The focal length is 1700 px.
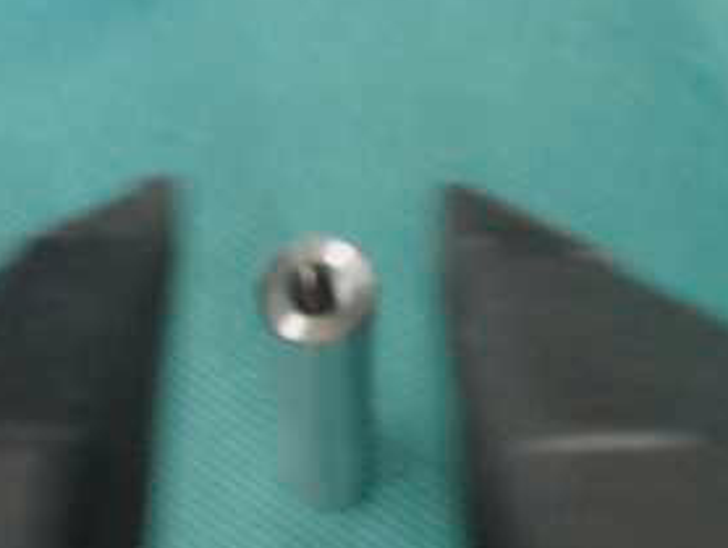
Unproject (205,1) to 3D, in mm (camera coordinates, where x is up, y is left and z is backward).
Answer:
(38, 22, -236)

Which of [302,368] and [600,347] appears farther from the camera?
[302,368]

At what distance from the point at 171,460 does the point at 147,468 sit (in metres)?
0.071

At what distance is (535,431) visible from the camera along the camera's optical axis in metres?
0.111

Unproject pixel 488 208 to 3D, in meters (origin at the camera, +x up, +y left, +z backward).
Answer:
(0.005, -0.010, -0.141)

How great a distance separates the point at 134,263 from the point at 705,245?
11.1cm

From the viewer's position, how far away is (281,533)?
203 mm

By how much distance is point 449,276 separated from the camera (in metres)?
0.142

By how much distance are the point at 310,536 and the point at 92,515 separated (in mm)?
85

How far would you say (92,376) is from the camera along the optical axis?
0.357 ft

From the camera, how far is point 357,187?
223mm

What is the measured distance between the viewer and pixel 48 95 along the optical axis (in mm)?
230

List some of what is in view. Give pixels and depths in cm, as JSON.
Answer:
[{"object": "shaft", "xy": [320, 373], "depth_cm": 16.8}]

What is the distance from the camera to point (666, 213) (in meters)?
0.221

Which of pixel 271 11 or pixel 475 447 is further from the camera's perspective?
pixel 271 11

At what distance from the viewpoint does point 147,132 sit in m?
0.227

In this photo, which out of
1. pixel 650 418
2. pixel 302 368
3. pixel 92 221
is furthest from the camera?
pixel 302 368

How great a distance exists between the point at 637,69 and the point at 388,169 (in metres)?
0.037
